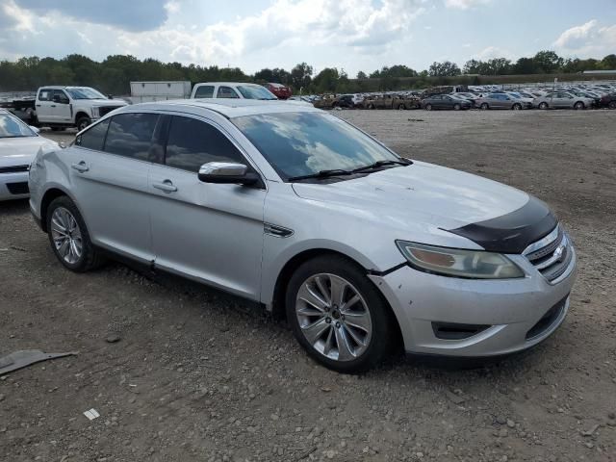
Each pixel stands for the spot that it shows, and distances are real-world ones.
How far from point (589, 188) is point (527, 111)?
35875 mm

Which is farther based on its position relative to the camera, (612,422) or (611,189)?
(611,189)

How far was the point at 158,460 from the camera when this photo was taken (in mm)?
2654

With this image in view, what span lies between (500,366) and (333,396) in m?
1.11

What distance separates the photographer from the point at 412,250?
2945mm

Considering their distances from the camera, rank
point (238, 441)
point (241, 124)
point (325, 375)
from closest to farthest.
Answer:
point (238, 441)
point (325, 375)
point (241, 124)

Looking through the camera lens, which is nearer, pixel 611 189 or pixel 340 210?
pixel 340 210

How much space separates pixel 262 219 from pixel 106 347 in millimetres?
1466

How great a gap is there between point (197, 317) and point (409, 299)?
1.94 m

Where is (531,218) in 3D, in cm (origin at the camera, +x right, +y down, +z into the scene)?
(139, -8, 334)

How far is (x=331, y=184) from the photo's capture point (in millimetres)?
3557

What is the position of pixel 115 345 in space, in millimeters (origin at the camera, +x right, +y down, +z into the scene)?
(-1375, 813, 3818)

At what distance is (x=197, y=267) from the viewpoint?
397 cm

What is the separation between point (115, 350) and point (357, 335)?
1.72 m

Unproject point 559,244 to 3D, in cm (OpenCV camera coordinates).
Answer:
(161, 9, 342)

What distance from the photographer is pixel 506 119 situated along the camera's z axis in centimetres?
3014

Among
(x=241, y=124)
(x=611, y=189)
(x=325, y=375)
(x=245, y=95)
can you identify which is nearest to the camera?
(x=325, y=375)

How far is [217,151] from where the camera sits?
12.9ft

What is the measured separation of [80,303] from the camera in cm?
451

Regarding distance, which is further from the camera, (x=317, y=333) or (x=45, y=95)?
(x=45, y=95)

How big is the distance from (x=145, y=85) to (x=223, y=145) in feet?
96.7

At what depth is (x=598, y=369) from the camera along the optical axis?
339 centimetres

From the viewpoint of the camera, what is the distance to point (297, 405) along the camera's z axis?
309 centimetres
